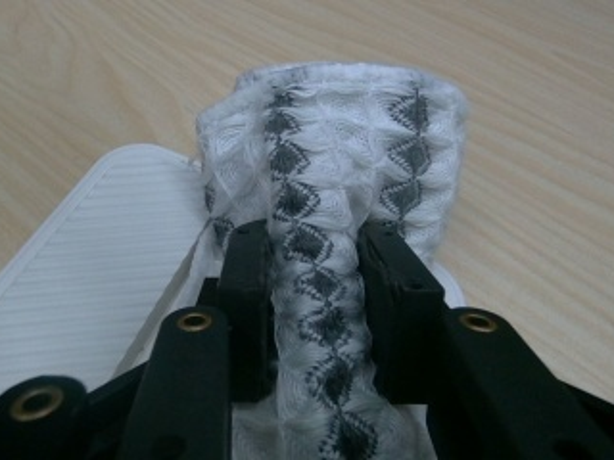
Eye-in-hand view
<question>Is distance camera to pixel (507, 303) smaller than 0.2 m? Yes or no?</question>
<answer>Yes</answer>
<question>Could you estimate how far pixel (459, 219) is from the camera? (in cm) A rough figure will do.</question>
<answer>16 cm</answer>
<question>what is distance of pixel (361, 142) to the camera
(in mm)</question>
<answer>87 mm</answer>
